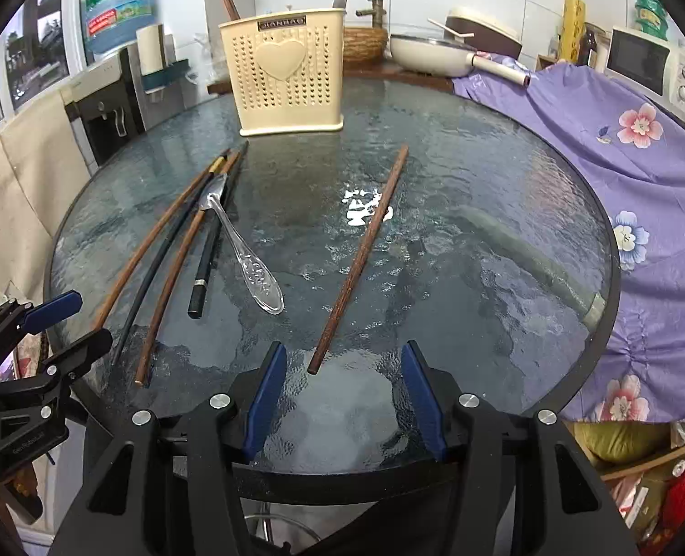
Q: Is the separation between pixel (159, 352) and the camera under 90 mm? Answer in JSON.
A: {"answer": false}
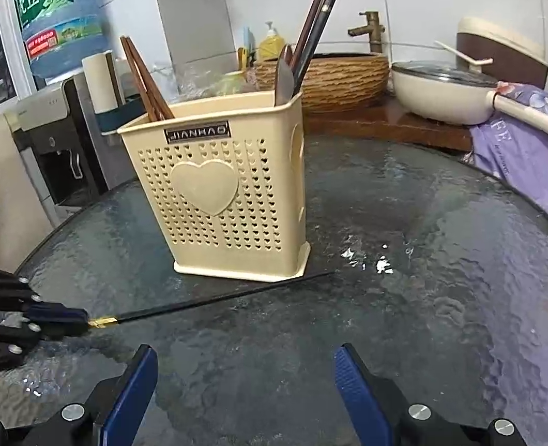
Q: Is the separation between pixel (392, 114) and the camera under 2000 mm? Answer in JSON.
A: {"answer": true}
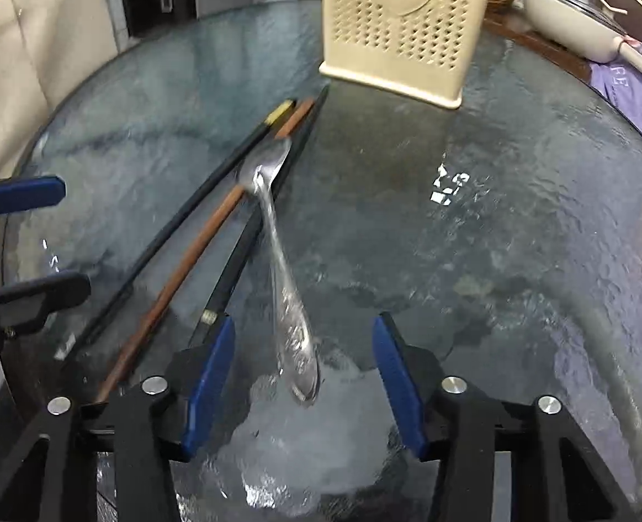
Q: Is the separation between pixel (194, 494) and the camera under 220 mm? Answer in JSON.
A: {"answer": true}
